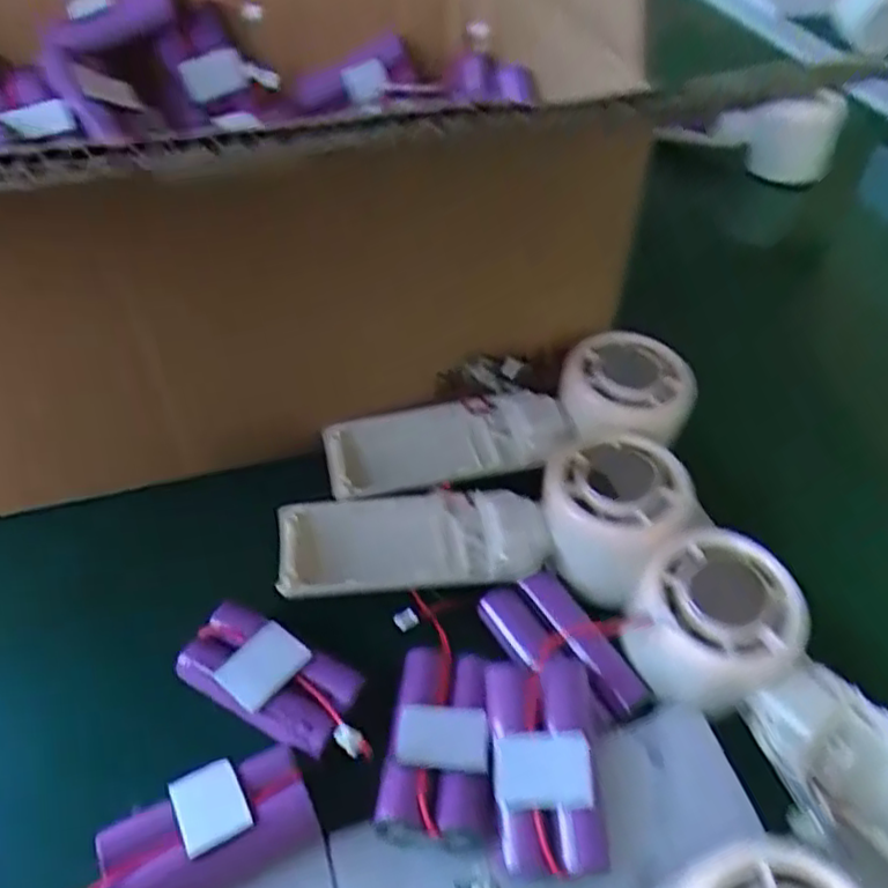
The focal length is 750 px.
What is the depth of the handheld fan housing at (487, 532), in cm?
30.8
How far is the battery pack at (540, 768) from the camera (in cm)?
25.2
